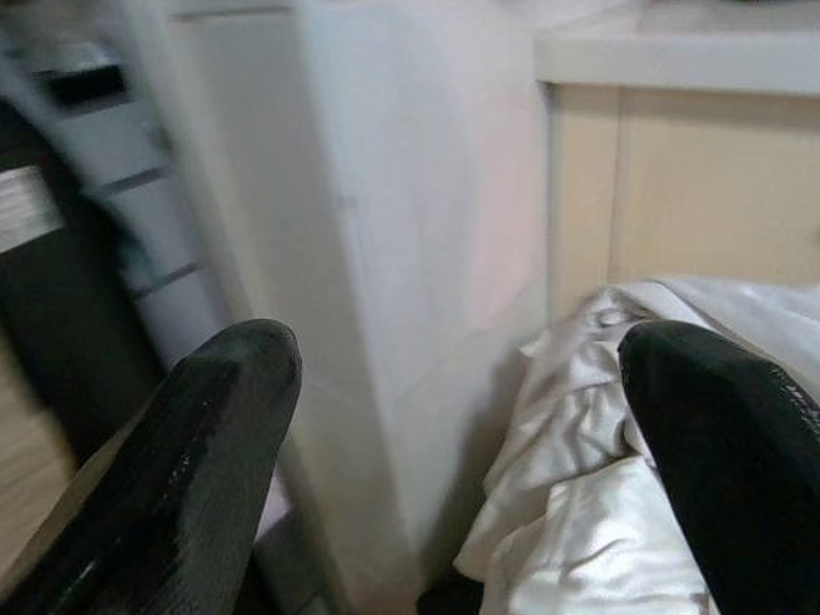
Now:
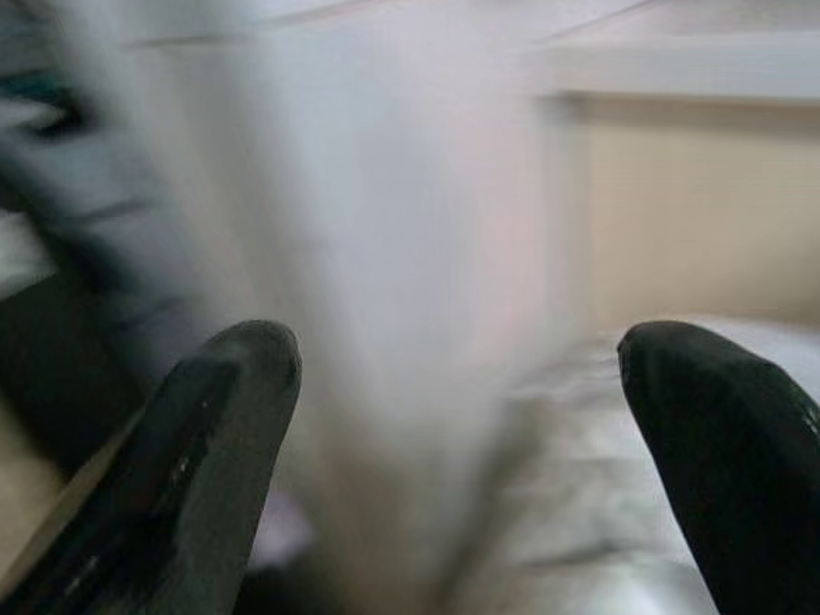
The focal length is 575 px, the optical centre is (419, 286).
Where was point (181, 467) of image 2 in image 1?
on the gripper
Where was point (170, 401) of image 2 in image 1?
on the gripper
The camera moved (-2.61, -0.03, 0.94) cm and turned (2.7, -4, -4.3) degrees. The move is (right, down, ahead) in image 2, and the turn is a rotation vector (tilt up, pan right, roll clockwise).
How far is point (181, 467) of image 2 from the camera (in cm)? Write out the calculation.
Match in image 1: it moves with the camera, so can't triangulate
Depth ≈ 6.1 cm
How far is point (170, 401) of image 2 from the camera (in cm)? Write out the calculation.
Match in image 1: it moves with the camera, so can't triangulate
Depth ≈ 7.0 cm
